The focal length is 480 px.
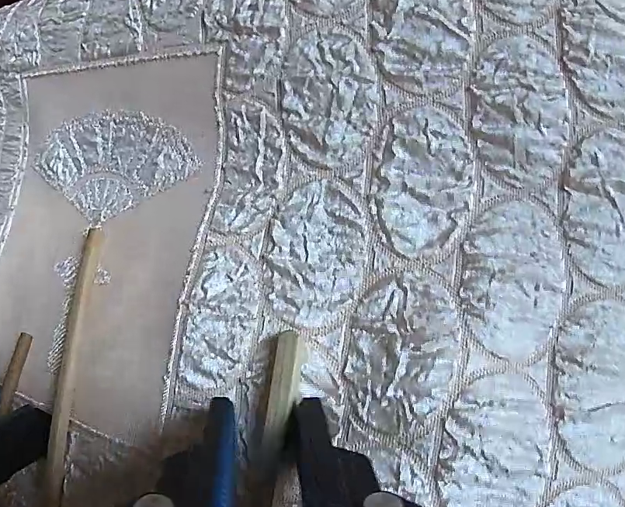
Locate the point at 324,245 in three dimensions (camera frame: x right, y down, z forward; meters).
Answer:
(0.003, -0.002, 0.138)

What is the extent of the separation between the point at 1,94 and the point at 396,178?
0.601 ft

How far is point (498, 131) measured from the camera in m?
0.13

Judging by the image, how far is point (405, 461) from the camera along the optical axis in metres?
0.11

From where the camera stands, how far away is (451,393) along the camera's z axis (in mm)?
115

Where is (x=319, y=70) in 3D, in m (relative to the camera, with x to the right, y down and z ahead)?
(0.003, -0.056, 0.139)

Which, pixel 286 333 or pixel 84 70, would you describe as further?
pixel 84 70

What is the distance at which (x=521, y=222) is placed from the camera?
12.4 cm

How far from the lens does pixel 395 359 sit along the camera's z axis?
0.400 ft

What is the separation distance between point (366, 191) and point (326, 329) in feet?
0.14

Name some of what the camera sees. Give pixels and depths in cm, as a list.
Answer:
- round stick (19, 360): 14.9 cm
- flat pale wooden stick (286, 364): 12.7 cm
- quilted cream tablecloth (523, 209): 12.4 cm

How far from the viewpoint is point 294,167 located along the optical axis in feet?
0.47

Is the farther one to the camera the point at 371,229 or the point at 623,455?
the point at 371,229

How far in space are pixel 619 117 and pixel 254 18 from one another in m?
0.12

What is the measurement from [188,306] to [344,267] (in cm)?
4.8

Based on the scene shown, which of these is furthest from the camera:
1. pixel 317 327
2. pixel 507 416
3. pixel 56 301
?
pixel 56 301

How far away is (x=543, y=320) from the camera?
0.380 feet

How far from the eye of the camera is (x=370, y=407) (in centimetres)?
11.8
